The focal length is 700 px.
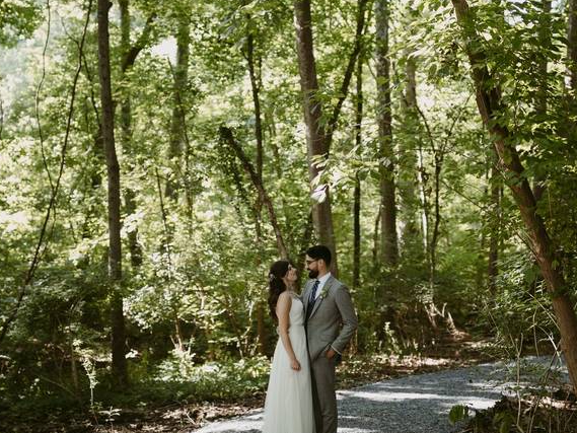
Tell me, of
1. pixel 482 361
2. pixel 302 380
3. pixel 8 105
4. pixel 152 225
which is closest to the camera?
pixel 302 380

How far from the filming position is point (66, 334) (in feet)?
33.4

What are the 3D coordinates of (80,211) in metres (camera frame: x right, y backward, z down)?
(-6.15, -20.87, -0.15)

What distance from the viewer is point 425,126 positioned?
5681 millimetres

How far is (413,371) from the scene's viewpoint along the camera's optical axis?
12.4 metres

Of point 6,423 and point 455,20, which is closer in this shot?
point 455,20

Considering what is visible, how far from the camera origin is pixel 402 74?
5.19 meters

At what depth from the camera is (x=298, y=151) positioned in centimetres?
2291

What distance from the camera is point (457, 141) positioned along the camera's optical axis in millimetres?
5505

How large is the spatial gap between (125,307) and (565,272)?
1048cm

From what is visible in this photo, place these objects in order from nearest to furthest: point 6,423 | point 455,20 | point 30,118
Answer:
point 455,20, point 6,423, point 30,118

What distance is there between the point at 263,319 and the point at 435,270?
4.52m

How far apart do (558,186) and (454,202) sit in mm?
21990

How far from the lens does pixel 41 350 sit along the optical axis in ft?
34.1

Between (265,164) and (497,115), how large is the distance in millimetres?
19380

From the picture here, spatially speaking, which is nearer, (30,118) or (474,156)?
(474,156)

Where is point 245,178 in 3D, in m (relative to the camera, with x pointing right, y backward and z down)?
(-1.13, -18.66, -1.00)

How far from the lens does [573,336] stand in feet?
15.3

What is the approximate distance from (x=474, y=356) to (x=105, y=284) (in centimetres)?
781

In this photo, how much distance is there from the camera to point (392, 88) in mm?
4877

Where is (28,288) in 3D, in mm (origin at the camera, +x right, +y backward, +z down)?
(-3644, -9912, 1013)

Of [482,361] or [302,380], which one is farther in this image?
[482,361]

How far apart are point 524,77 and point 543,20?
0.41 meters
